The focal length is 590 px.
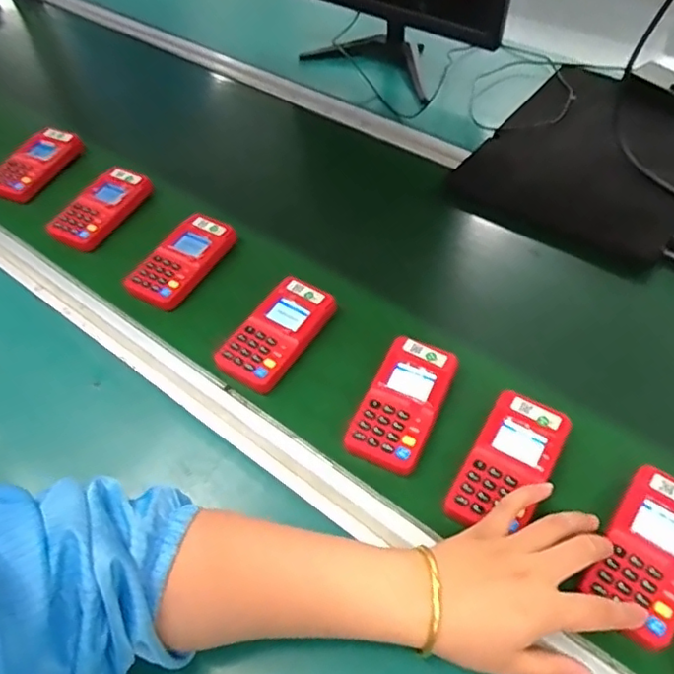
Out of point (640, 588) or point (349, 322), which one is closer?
point (640, 588)

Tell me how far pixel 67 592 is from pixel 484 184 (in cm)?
58.0

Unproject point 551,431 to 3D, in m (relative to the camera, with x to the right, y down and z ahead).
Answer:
(0.175, 0.077, 0.480)

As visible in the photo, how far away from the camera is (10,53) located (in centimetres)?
104.2

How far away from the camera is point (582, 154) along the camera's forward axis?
694 millimetres

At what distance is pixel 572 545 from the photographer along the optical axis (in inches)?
15.43

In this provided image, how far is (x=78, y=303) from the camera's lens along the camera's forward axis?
610 millimetres

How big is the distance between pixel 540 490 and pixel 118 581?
28.6 centimetres

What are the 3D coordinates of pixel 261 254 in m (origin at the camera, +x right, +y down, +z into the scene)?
(-0.086, -0.094, 0.675)

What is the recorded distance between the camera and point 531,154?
0.706 meters

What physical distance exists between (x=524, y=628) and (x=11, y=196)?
720 millimetres

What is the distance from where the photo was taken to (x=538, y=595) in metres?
0.375

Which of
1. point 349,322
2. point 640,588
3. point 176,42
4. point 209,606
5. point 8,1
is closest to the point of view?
point 209,606

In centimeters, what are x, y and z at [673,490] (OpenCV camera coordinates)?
(25.6, 11.6, 44.7)

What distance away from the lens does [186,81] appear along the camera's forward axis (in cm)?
105.0

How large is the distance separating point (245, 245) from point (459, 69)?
417 mm

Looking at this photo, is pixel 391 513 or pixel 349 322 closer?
pixel 391 513

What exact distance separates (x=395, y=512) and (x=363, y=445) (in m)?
0.059

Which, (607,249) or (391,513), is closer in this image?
(391,513)

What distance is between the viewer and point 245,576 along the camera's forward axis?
359mm

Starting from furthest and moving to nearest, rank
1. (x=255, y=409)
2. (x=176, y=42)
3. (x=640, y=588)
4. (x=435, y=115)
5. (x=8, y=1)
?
(x=8, y=1) > (x=176, y=42) > (x=435, y=115) > (x=255, y=409) > (x=640, y=588)

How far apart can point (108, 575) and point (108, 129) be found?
1031 millimetres

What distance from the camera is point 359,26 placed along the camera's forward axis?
2.899ft
